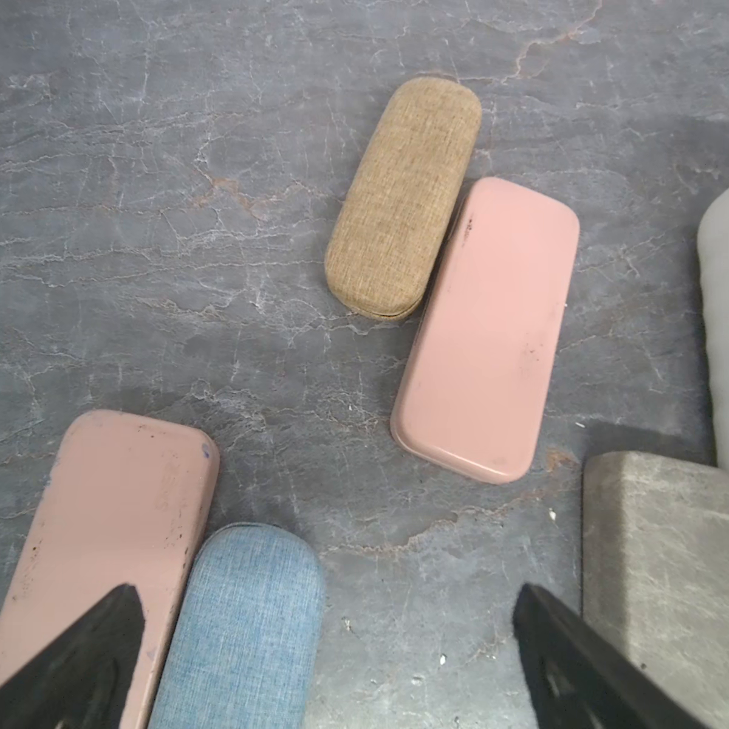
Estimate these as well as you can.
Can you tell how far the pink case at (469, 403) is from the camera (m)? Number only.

0.206

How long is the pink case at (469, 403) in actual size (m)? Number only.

0.163

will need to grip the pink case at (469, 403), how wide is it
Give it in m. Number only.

0.070

